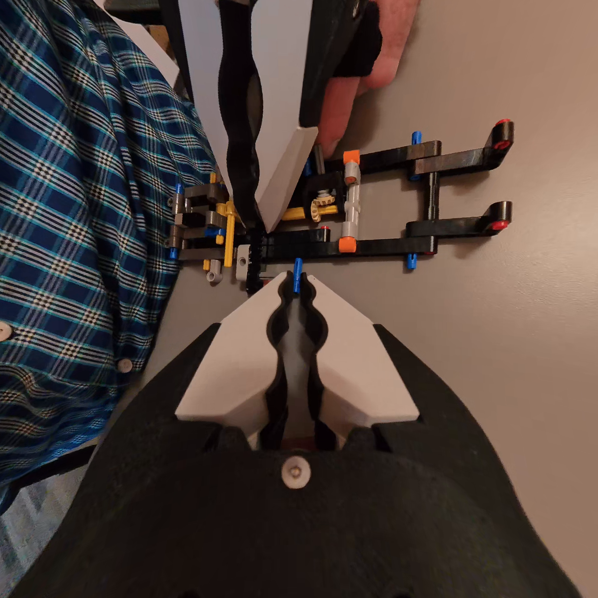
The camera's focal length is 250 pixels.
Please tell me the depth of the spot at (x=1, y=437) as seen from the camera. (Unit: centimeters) 15.0cm
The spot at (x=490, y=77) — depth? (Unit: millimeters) 133mm
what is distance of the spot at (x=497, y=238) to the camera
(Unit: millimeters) 123mm
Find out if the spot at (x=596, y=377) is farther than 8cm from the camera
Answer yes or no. yes
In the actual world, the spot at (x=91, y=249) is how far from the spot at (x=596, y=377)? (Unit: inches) 9.8in
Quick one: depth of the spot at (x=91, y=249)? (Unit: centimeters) 14.1cm
